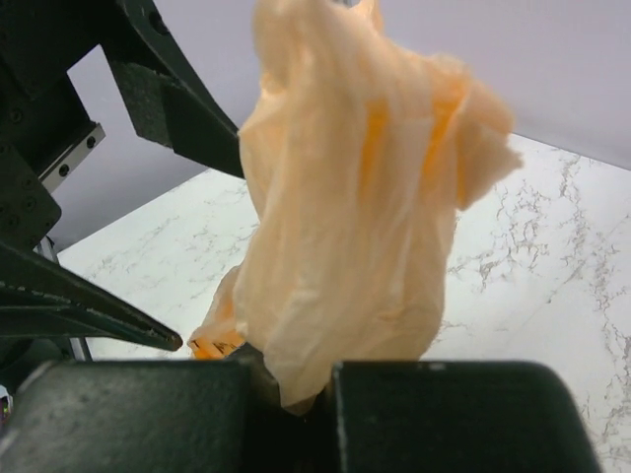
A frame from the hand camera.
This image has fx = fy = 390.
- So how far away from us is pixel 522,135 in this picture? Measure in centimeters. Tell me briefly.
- Pixel 522,135 sits 65.5 centimeters from the camera.
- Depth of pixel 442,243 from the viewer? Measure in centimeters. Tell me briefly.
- Relative to the camera, pixel 442,243 sits at a depth of 8.0 centimeters.
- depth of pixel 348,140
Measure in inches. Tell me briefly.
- From the viewpoint of this photo, pixel 348,140 is 2.7 inches away.
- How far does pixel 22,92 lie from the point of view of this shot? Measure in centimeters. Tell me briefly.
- From where the picture was taken, pixel 22,92 is about 14.5 centimeters away.
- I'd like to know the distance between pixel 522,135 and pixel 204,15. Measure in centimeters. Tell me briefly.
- Straight-line distance, pixel 522,135 to pixel 204,15: 59.3 centimeters.
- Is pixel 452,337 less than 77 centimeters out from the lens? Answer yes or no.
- Yes.
